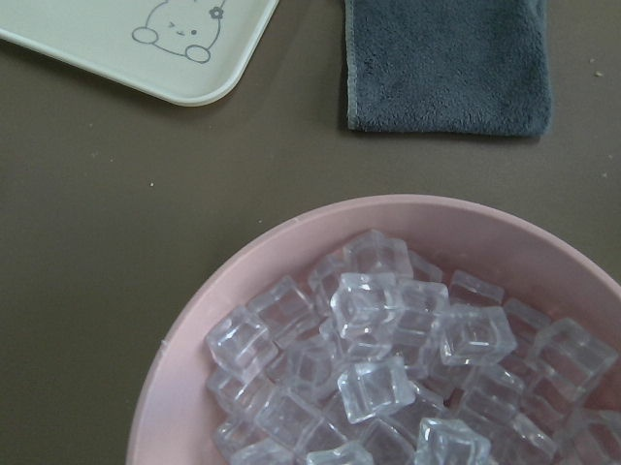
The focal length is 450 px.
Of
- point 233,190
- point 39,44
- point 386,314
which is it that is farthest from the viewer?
point 39,44

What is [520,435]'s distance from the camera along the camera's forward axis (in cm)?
19.0

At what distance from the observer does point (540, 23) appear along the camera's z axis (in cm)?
28.1

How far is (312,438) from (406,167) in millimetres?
166

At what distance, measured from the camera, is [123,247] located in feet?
0.924

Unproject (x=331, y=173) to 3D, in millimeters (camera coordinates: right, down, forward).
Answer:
(12, -36, 282)

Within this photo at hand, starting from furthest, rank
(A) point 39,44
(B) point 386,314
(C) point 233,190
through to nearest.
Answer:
(A) point 39,44 → (C) point 233,190 → (B) point 386,314

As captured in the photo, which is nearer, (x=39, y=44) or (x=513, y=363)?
(x=513, y=363)

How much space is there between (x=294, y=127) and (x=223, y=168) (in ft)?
0.173

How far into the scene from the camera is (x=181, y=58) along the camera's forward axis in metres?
0.306

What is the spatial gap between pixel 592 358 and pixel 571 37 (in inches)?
8.61

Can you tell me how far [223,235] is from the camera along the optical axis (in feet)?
0.914

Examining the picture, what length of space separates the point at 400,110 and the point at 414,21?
66 mm

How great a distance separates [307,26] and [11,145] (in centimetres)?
21.6

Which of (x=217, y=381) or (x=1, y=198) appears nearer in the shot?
(x=217, y=381)

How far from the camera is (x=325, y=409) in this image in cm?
20.0

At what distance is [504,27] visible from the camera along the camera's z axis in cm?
28.3

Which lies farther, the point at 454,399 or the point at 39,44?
the point at 39,44

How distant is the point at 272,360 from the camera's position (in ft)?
0.670

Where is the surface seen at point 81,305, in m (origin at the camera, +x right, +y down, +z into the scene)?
(-0.142, 0.046, 0.275)

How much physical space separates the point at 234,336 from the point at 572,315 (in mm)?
143

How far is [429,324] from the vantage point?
0.627 feet

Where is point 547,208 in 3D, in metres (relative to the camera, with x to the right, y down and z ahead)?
(0.141, -0.013, 0.269)
